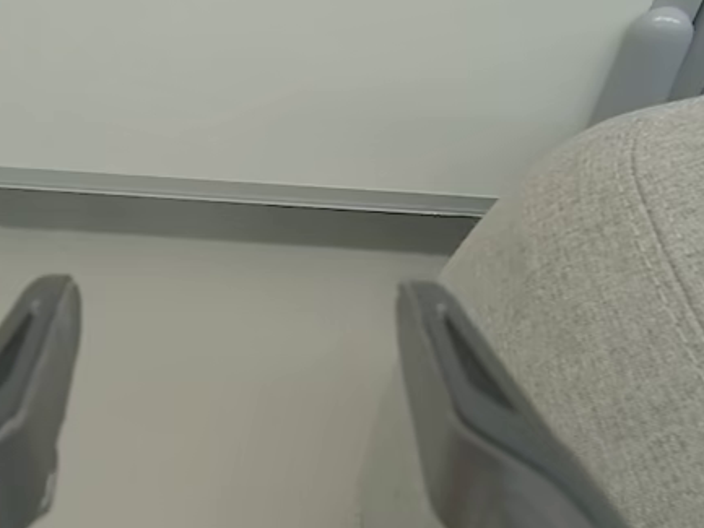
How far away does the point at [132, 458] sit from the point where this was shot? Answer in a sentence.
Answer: The point at [132, 458] is at a depth of 19.5 inches.
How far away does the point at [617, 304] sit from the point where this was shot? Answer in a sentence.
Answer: The point at [617, 304] is at a depth of 8.5 inches.
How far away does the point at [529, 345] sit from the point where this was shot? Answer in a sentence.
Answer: The point at [529, 345] is at a depth of 9.1 inches.
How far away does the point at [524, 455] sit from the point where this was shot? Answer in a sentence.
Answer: The point at [524, 455] is at a depth of 3.2 inches.
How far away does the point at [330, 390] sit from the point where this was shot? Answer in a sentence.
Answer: The point at [330, 390] is at a depth of 21.9 inches.
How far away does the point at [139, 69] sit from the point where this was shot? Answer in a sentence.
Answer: The point at [139, 69] is at a depth of 20.0 inches.
